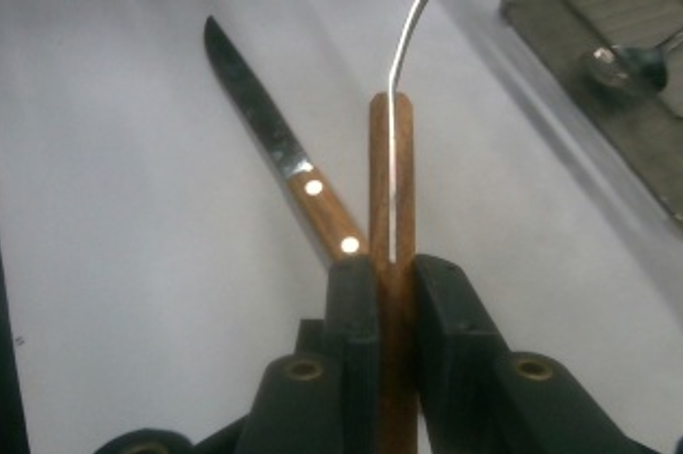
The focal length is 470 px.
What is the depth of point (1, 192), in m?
0.177
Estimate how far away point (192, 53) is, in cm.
21.5
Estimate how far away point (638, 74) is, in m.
0.181
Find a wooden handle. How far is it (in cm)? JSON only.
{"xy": [342, 237], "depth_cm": 16.6}
